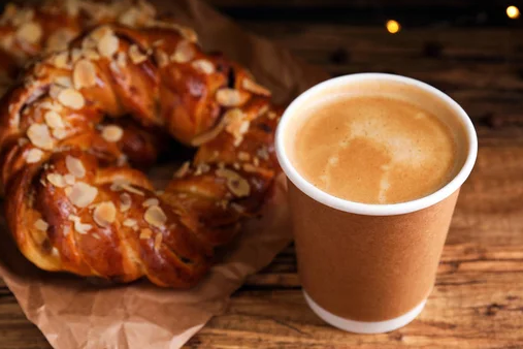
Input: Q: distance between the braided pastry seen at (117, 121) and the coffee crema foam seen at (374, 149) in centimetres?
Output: About 15.4 centimetres apart.
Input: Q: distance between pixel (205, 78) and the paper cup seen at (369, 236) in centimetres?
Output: About 12.8 centimetres apart.
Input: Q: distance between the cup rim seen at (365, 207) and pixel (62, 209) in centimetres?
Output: About 13.7 centimetres apart.
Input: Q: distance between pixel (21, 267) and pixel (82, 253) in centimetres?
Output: About 4.6 centimetres apart.
